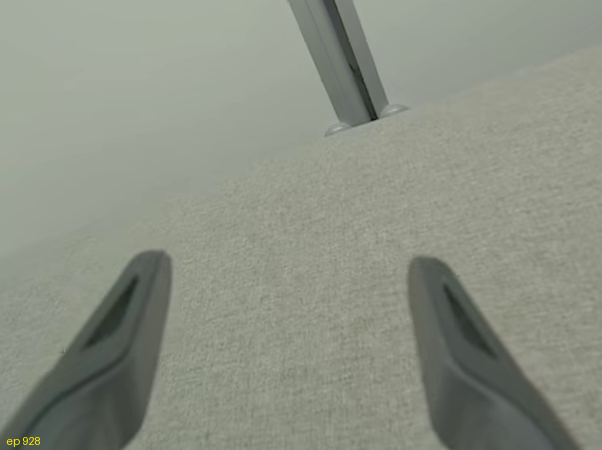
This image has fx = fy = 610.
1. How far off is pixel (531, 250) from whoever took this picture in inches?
Close to 9.5 in.
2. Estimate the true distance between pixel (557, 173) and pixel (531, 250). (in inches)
Approximately 2.2 in.
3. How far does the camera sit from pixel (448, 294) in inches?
Pixel (448, 294) sits about 3.7 in away.
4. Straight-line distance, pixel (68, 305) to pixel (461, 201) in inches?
The distance is about 9.5 in.
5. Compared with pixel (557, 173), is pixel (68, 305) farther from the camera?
yes
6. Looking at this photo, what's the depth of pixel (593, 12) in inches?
24.5 in from the camera.
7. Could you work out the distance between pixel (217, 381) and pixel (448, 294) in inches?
About 7.0 in, straight-line.
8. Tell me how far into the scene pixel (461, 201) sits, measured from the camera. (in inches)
Estimated at 11.3 in.
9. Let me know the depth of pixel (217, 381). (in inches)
It's about 10.0 in away.
